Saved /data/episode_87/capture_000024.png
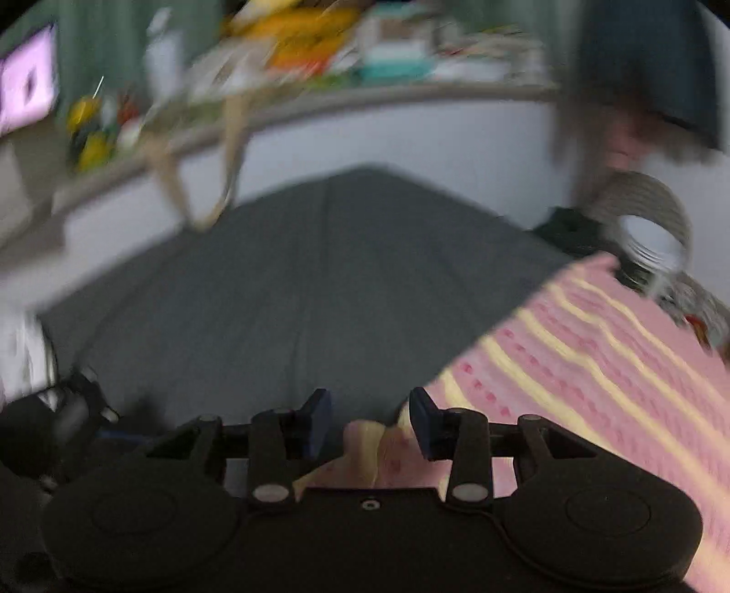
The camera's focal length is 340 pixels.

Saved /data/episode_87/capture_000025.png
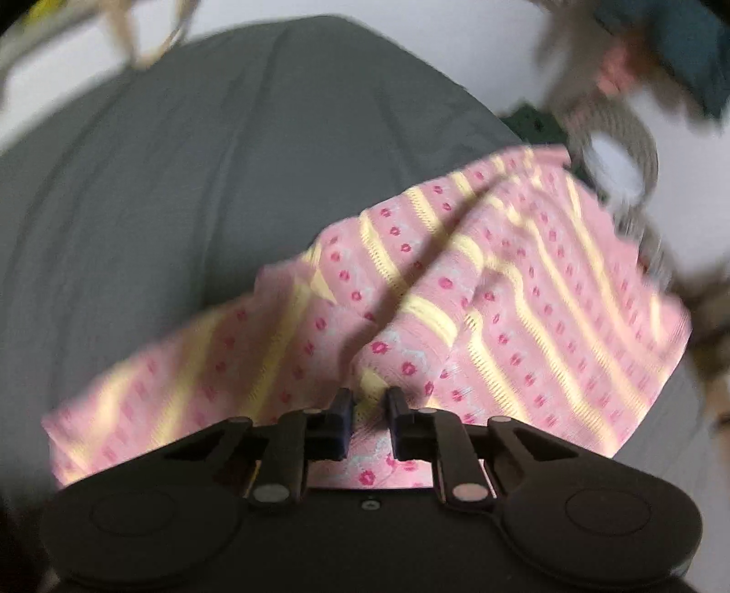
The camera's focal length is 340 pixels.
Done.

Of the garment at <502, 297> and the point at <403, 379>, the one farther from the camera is the garment at <502, 297>.
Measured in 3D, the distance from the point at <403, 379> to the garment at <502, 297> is 0.106 m.
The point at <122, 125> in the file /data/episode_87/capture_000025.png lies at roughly 0.230 m from the camera.
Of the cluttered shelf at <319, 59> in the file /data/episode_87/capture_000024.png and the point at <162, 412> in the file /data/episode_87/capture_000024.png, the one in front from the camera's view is the point at <162, 412> in the file /data/episode_87/capture_000024.png.
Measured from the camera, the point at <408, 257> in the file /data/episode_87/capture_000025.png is 0.212 m away.
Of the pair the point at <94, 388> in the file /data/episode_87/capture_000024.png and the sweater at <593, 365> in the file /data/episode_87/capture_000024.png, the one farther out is the sweater at <593, 365> in the file /data/episode_87/capture_000024.png.
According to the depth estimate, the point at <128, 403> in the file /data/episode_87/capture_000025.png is 0.147 m from the camera.
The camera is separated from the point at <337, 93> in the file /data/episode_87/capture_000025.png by 0.288 m.
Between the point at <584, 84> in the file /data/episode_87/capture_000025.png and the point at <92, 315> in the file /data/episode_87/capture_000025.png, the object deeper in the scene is the point at <584, 84> in the file /data/episode_87/capture_000025.png.
